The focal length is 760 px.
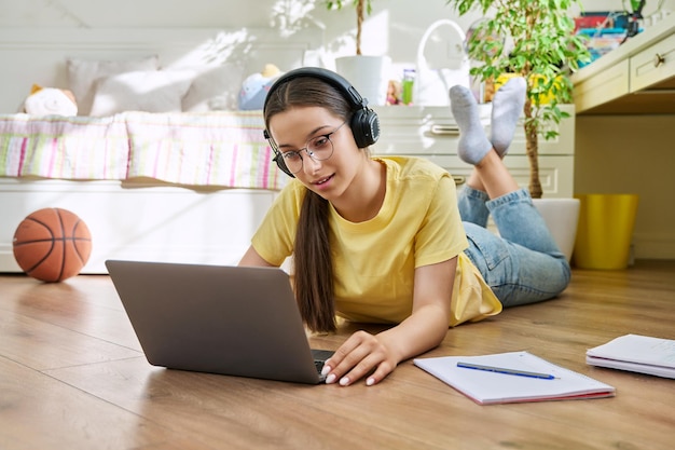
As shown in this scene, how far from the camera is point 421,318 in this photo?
1.40 m

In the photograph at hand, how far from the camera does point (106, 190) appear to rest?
10.1ft

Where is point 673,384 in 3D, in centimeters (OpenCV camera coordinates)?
(55, 26, 125)

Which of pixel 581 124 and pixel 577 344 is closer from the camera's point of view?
pixel 577 344

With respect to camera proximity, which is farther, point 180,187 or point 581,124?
point 581,124

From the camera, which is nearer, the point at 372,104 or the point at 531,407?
the point at 531,407

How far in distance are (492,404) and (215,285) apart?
1.45 ft

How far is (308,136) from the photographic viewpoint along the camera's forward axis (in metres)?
1.33

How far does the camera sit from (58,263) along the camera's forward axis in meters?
2.71

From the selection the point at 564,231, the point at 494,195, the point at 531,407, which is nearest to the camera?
the point at 531,407

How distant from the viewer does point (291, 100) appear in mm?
1325

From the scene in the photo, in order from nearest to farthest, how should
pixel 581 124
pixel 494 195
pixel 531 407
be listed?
1. pixel 531 407
2. pixel 494 195
3. pixel 581 124

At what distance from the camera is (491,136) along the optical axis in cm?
233

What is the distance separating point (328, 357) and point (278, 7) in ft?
9.29

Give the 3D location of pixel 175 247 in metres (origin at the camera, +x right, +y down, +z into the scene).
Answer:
(-0.66, 0.09, 3.10)

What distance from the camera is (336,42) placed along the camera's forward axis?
3818 millimetres

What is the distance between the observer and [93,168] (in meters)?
3.05

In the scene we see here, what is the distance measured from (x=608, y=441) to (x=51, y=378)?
35.4 inches

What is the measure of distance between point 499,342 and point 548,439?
2.21ft

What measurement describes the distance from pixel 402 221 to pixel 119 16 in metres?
2.83

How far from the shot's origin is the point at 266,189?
3064 mm

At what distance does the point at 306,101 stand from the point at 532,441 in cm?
68

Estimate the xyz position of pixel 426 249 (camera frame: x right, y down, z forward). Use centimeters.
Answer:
(18, 5, 150)
